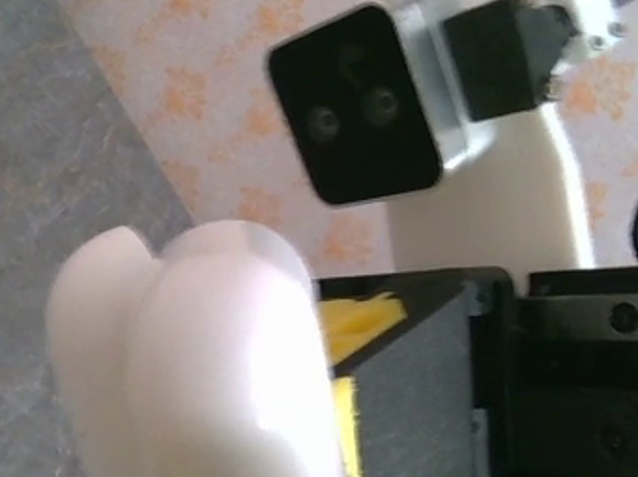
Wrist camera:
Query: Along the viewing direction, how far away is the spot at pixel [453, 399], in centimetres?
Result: around 13.5 cm
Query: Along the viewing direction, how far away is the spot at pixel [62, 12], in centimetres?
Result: around 69.6 cm
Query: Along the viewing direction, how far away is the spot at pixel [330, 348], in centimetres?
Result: around 13.1 cm
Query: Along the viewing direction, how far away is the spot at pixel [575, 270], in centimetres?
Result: around 15.8 cm
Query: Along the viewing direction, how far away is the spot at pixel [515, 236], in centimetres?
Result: around 17.2 cm
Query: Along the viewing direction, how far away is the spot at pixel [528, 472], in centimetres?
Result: around 15.1 cm
